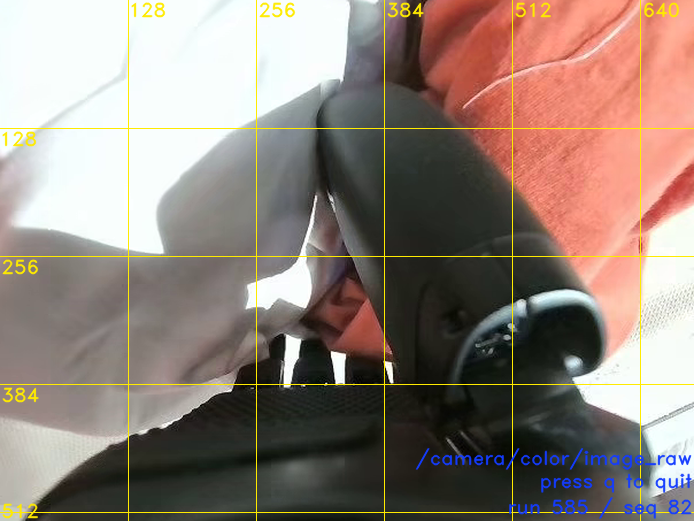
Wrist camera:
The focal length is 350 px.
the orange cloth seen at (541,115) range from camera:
110 mm
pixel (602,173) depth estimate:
113 mm
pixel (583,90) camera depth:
110 mm
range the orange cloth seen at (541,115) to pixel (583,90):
15 mm
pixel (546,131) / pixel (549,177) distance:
14 mm
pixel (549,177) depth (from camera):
113 mm
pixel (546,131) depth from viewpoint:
110 mm
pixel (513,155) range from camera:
112 mm
